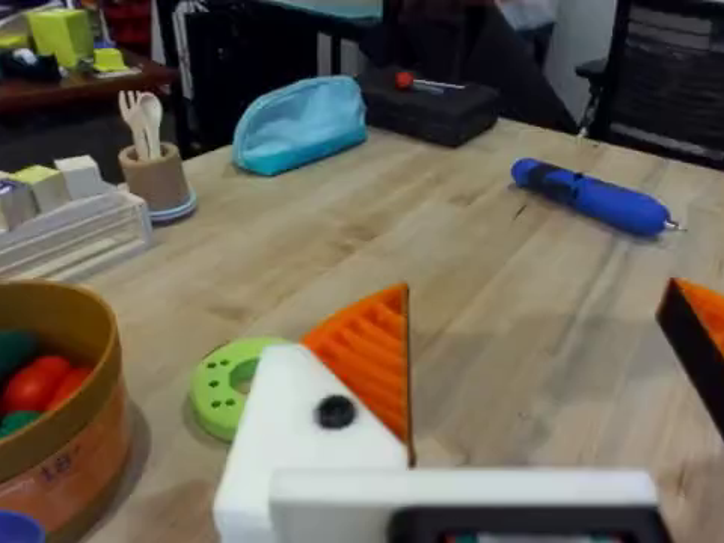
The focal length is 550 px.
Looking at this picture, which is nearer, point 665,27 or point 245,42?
point 665,27

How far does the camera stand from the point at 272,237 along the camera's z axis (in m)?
0.589

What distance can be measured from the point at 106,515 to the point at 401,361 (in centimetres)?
24.0

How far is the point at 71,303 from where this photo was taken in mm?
341

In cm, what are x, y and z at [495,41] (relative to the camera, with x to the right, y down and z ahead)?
(41.6, -71.5, 168.9)

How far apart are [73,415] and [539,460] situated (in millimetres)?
273

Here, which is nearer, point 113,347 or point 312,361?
point 312,361

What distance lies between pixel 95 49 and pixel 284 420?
1.654 m

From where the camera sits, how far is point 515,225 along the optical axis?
63.2cm

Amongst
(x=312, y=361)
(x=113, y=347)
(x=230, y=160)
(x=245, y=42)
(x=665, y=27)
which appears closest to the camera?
(x=312, y=361)

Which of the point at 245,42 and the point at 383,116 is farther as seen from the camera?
the point at 245,42

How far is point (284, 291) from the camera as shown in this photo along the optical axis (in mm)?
508

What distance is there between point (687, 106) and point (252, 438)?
183.0cm

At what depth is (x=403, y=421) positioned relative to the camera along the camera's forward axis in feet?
0.526

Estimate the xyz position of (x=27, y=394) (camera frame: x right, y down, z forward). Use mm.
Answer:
(-179, 66, 309)

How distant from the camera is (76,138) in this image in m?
2.966

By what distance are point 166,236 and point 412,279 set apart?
0.854 feet

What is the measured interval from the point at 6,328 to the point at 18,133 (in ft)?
10.243

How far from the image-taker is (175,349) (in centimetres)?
44.0

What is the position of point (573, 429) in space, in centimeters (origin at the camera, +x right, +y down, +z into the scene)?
(15.0, 11.1, 37.7)

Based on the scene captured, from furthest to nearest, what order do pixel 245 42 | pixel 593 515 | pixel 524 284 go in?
pixel 245 42
pixel 524 284
pixel 593 515

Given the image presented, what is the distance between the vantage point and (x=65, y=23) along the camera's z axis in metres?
1.408

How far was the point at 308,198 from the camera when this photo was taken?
67.3cm
